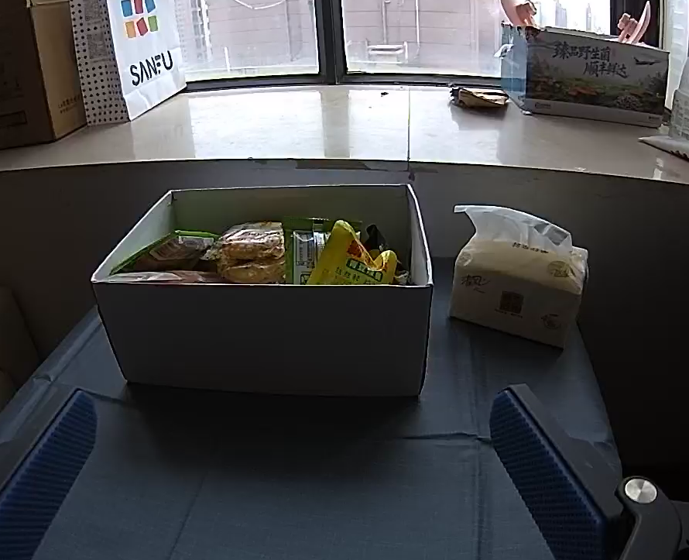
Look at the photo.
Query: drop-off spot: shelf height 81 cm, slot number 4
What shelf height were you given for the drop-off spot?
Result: The shelf height given for the drop-off spot is 81 cm.
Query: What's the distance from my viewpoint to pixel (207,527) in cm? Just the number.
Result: 30.9
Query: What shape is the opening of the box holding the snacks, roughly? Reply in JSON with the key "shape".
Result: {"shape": "rectangular"}
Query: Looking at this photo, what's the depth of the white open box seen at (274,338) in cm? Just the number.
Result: 39.2
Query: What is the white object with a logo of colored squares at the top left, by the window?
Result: It is a SANFU shopping bag.
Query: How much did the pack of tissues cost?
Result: I can't tell what the tissues cost from this photo.
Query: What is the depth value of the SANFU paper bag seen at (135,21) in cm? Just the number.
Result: 83.8
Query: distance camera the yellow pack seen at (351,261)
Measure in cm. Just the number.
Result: 43.2
